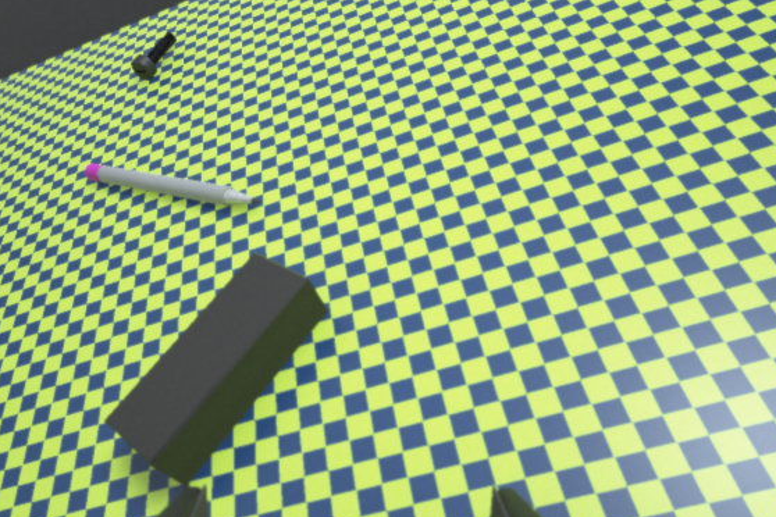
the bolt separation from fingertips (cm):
33.0
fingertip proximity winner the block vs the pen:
block
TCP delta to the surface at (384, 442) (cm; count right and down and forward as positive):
1.2, -0.1, 3.4
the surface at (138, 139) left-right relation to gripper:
left
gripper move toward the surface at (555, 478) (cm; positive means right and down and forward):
5.9, -0.2, 1.1
